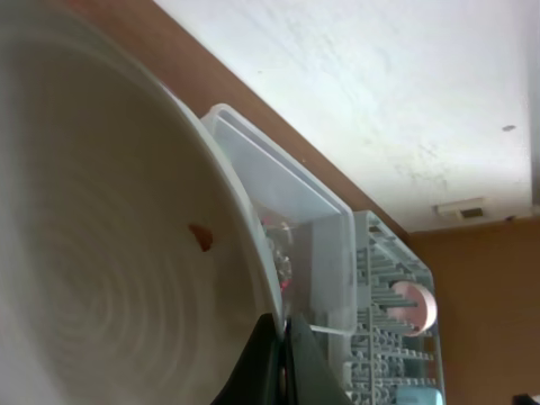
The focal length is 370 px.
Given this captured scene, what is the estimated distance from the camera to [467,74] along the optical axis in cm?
53.1

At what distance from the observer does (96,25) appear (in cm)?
36.0

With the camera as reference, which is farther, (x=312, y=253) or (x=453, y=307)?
(x=453, y=307)

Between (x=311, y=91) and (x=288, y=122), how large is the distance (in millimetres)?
84

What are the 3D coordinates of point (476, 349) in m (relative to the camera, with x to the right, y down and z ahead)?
(0.597, 0.424, 1.021)

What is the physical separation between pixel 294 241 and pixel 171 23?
34.8cm

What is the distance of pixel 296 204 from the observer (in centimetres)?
53.1

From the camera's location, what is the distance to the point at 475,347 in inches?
40.30

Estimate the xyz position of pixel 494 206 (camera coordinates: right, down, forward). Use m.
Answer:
(0.621, 0.011, 0.979)

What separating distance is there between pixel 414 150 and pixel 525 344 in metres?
0.677

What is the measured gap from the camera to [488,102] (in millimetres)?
587

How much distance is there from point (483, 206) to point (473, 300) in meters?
0.299

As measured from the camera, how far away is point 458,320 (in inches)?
42.19

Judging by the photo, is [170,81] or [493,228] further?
[493,228]

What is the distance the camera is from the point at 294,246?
1.901 ft

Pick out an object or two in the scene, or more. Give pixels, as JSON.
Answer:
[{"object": "white plate", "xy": [48, 204]}]

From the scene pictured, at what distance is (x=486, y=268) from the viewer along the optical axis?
1073mm

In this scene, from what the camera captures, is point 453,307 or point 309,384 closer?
point 309,384
